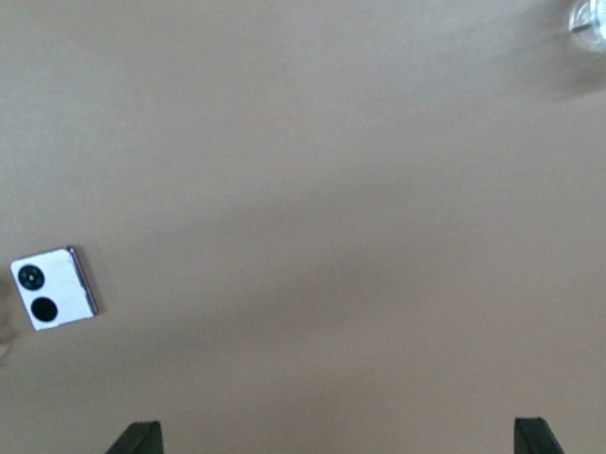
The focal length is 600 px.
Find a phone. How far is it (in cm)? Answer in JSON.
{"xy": [53, 283], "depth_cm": 67.1}
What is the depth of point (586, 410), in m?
0.684
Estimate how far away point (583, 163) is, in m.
0.624
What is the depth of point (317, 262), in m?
0.665
